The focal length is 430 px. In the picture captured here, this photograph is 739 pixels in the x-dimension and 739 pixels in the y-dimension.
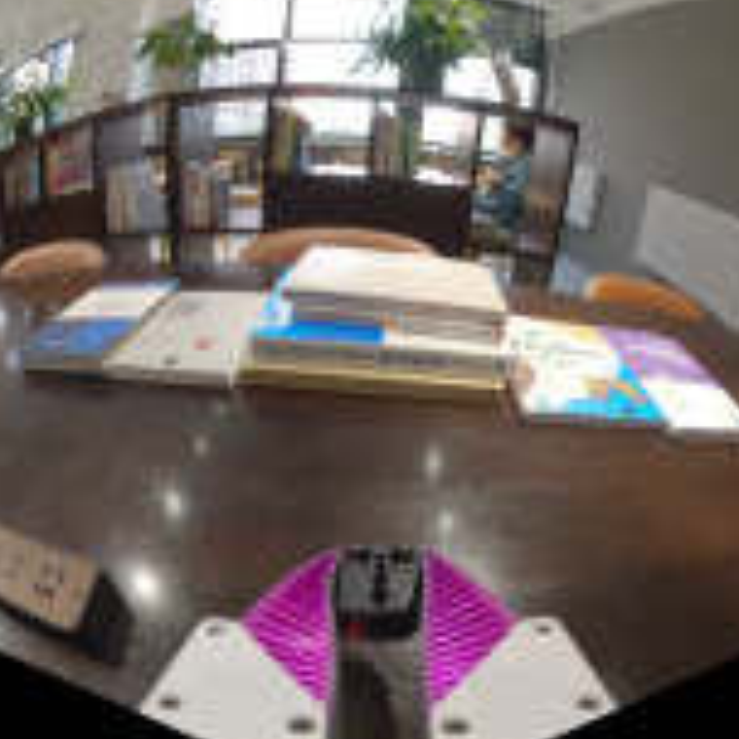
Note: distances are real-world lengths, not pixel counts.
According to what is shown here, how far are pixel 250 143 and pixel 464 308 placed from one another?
5.623m

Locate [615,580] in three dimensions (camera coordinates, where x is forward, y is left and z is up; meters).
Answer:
(0.246, -0.181, -0.154)

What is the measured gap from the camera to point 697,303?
2390 millimetres

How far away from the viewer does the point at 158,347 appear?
44.9cm

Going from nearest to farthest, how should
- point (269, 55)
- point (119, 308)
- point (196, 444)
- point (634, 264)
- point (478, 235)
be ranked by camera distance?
point (196, 444), point (119, 308), point (478, 235), point (634, 264), point (269, 55)

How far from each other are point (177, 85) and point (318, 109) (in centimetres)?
389.9

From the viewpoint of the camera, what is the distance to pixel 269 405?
1.318ft

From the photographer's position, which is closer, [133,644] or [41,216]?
[133,644]

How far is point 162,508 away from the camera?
0.922 ft

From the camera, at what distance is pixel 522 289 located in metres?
0.780

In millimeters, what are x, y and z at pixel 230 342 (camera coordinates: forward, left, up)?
(468, 158, 31)

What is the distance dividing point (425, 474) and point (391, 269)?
261mm

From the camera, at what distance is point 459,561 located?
0.266 metres

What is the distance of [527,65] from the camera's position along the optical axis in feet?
14.738

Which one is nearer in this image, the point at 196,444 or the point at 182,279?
the point at 196,444

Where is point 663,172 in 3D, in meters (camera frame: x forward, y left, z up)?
(2.745, -2.566, 1.772)

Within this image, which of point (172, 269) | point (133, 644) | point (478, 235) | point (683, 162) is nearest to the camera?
point (133, 644)

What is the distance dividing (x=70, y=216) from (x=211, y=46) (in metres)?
1.014

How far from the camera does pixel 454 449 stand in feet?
1.209

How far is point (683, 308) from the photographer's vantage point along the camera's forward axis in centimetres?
85.1

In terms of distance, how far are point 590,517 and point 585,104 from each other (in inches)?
214.19

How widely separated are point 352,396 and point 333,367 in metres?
0.035

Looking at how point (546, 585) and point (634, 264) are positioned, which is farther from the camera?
point (634, 264)
